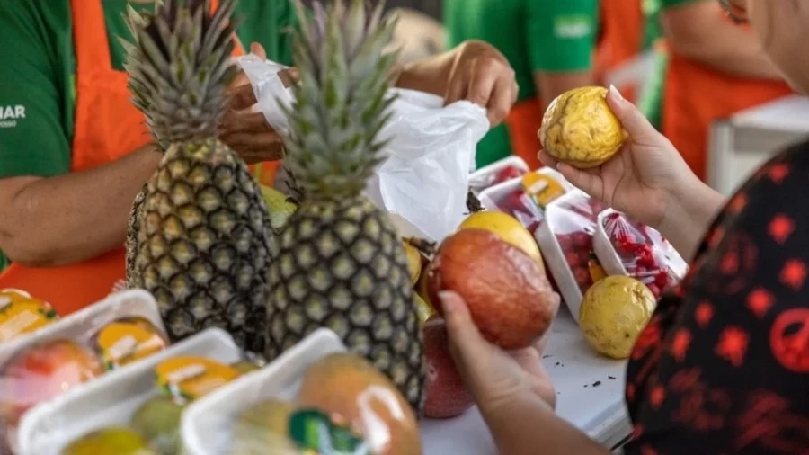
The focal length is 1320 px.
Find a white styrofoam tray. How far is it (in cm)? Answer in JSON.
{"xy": [617, 262], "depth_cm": 134.9}
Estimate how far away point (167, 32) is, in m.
1.11
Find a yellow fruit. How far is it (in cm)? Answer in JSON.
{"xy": [582, 128], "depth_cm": 128.8}
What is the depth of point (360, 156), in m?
1.05
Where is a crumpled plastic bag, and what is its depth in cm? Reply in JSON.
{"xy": [409, 152], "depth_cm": 135.0}
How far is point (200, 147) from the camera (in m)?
1.13
